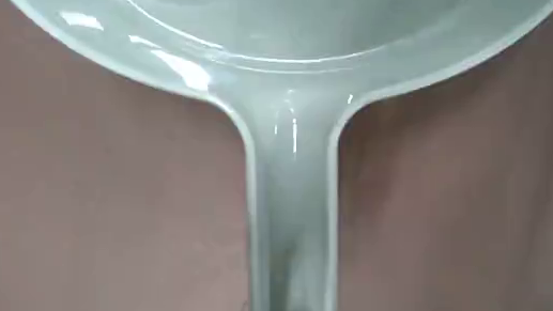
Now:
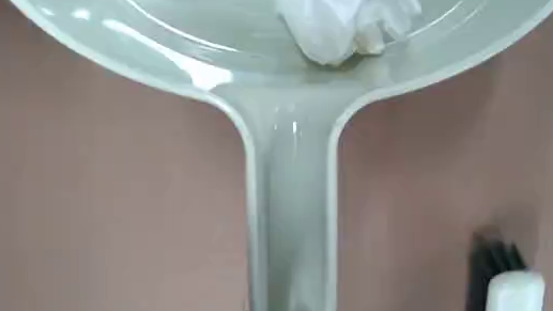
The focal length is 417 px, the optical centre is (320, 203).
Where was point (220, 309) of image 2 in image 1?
out of view
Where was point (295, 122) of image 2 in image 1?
moved
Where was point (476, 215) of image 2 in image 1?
out of view
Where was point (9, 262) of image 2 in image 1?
out of view
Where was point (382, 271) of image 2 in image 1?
out of view
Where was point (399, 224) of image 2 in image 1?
out of view
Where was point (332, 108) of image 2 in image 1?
moved
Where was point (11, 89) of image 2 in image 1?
out of view
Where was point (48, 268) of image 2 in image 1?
out of view
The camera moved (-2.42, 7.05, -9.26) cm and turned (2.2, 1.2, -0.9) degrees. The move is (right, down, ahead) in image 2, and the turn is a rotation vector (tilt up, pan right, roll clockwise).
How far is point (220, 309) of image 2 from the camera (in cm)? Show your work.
In image 1: out of view, so can't triangulate
Depth ≈ 34.7 cm
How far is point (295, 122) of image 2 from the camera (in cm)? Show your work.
In image 1: it moved, so can't triangulate
Depth ≈ 14.5 cm
